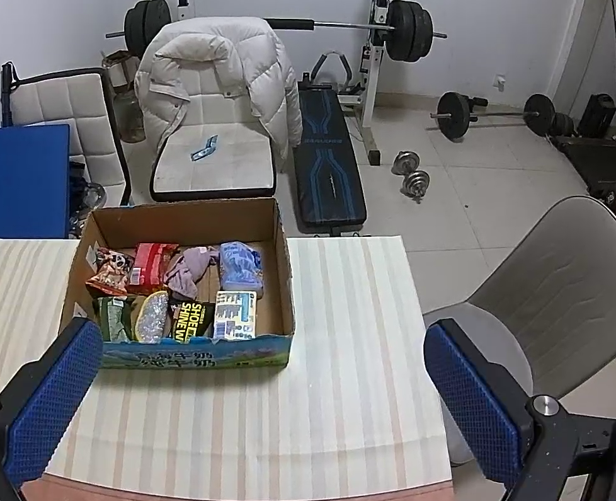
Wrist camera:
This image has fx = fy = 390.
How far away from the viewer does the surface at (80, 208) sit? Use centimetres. approx. 112.4 centimetres
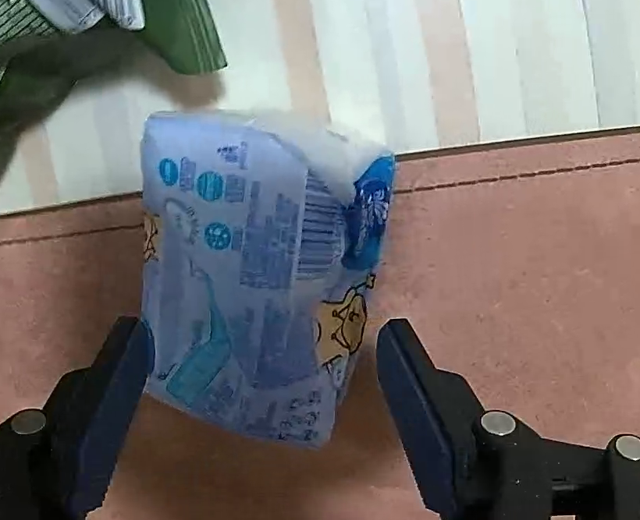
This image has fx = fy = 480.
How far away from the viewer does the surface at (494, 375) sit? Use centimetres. approx. 16.9 centimetres
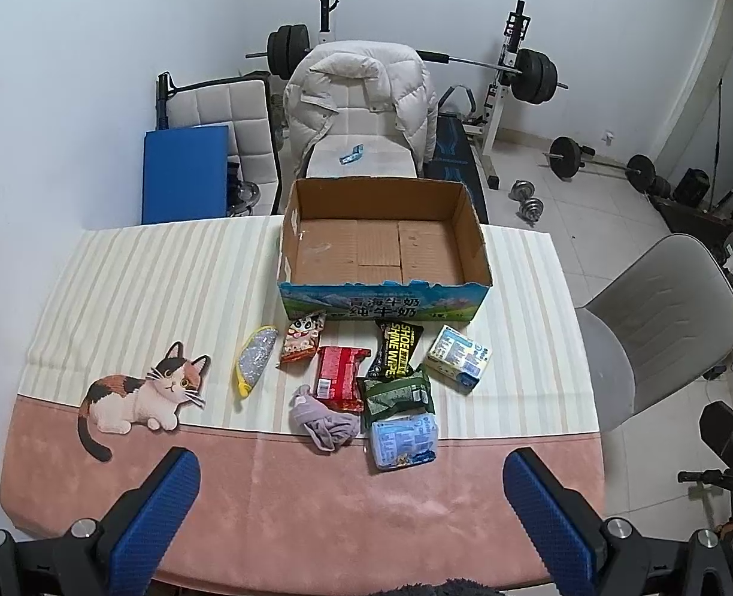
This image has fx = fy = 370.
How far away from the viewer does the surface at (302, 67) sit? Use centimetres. approx. 126.9 centimetres
